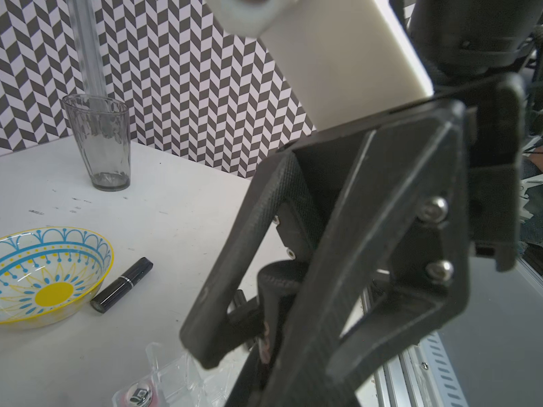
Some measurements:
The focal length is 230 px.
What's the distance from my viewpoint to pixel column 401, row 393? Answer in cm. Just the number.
25.0
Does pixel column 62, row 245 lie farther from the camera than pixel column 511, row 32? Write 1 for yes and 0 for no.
1
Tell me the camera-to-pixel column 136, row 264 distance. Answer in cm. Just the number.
30.9
